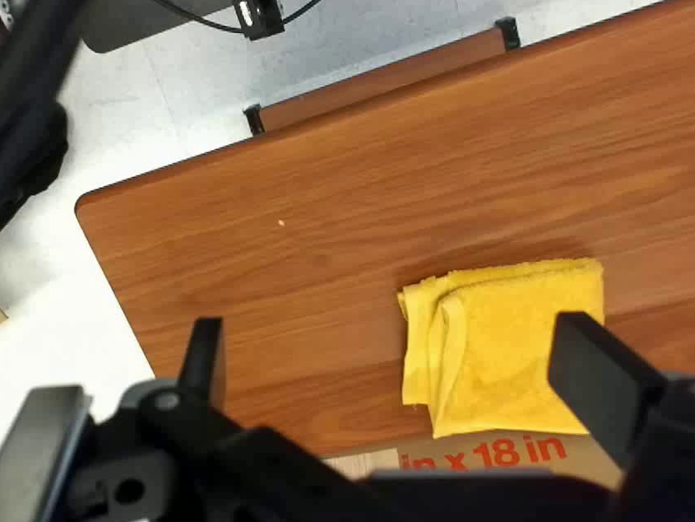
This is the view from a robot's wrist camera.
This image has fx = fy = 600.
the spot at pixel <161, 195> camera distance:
551 millimeters
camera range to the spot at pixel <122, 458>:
106 millimeters
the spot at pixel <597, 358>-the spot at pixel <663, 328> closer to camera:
the spot at pixel <597, 358>
